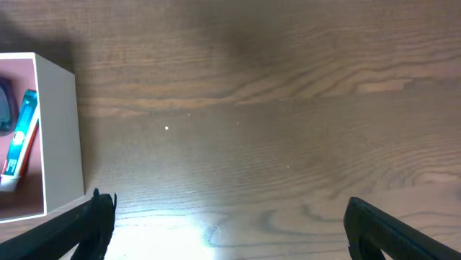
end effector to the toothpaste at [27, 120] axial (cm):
23
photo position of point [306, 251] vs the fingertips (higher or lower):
lower
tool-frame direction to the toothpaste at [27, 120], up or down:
down
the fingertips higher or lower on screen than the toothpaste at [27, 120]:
lower
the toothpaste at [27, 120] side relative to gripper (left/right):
left
